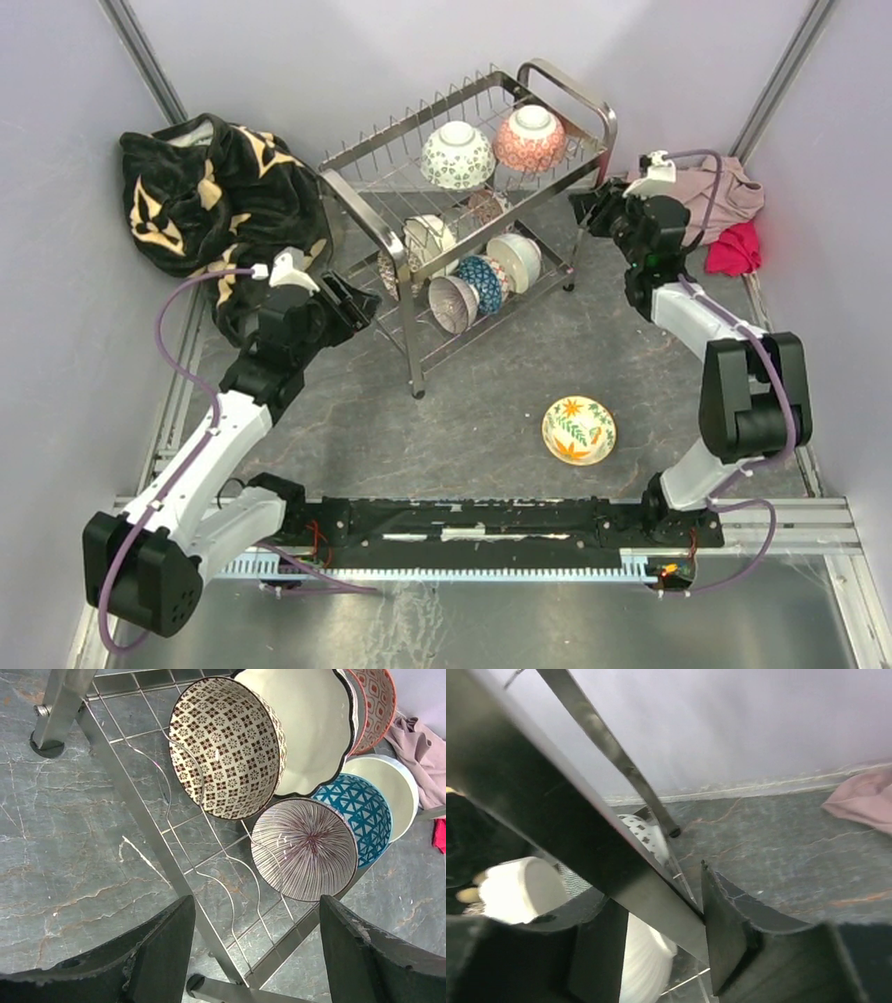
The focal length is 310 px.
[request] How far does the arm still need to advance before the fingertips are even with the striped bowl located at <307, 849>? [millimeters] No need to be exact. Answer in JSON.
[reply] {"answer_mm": 142}
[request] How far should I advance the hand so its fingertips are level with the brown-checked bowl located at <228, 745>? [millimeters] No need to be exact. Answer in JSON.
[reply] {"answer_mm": 190}
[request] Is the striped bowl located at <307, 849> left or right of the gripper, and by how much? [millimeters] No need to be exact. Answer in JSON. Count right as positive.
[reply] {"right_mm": 54}
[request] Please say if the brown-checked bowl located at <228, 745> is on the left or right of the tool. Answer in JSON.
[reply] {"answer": "left"}
